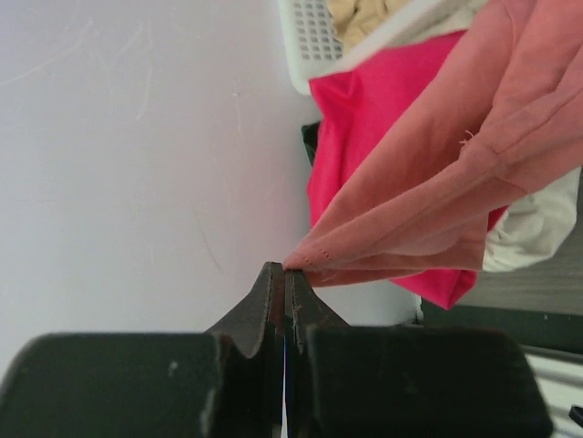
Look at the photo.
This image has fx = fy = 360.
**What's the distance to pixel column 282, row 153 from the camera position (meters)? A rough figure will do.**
about 0.41 m

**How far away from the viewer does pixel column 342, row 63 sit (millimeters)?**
about 334 mm

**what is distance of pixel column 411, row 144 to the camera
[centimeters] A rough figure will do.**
about 17 cm

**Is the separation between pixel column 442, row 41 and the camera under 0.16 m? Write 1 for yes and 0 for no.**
0

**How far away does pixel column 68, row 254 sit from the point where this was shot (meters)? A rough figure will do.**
about 0.29 m

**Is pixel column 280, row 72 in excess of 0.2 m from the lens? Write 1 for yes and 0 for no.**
1

